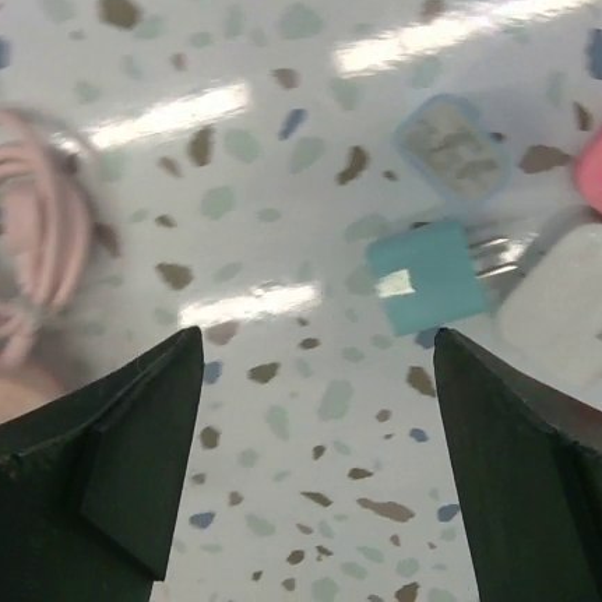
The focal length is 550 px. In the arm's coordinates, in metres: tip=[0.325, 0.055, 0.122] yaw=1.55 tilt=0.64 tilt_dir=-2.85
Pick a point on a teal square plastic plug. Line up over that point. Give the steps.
Teal square plastic plug: at (421, 267)
Where the gripper would land: (367, 261)
Error right in the image ≈ 0.023 m
Error up in the image ≈ -0.002 m
Image right, in the arm's axes = (cos(yaw), sin(yaw)) = (cos(1.55), sin(1.55)) = (0.021, 1.000)
Image up, in the arm's axes = (-sin(yaw), cos(yaw)) = (-1.000, 0.021)
Move = error right × image right + error up × image up = 0.023 × (0.021, 1.000) + (-0.002) × (-1.000, 0.021) = (0.002, 0.023) m
New position = tip + move = (0.325, 0.055) + (0.002, 0.023) = (0.327, 0.078) m
Length of the move = √(0.002² + 0.023²) = 0.023 m
Lined up to begin with (within 0.02 m)? 0.023 ≥ 0.02, so no
